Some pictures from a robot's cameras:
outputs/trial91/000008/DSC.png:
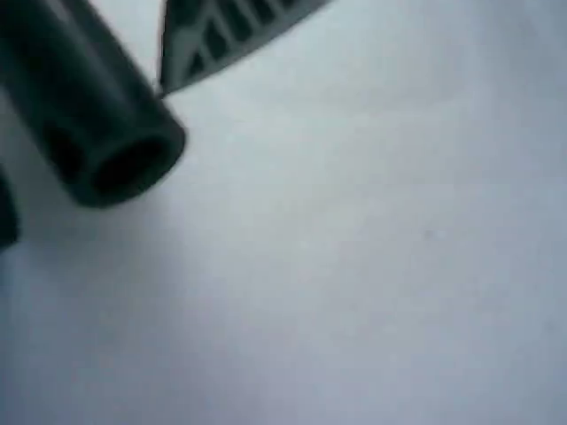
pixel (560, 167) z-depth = 15.1 centimetres
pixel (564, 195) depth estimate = 15.6 centimetres
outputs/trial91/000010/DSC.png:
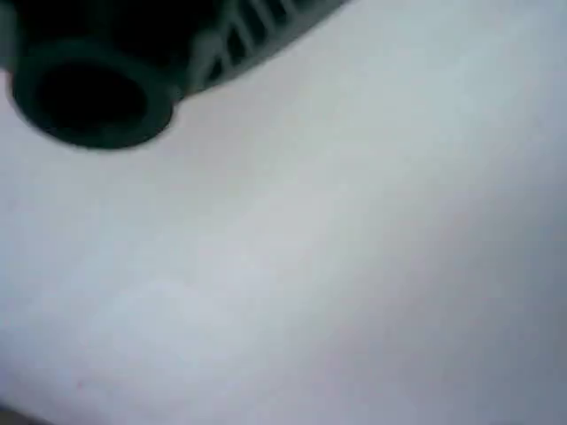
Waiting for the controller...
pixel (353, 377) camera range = 30.9 centimetres
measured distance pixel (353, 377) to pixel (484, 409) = 11.0 centimetres
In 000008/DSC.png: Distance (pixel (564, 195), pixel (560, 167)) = 1.2 centimetres
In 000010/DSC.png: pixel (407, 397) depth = 31.5 centimetres
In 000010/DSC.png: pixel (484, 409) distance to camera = 31.9 centimetres
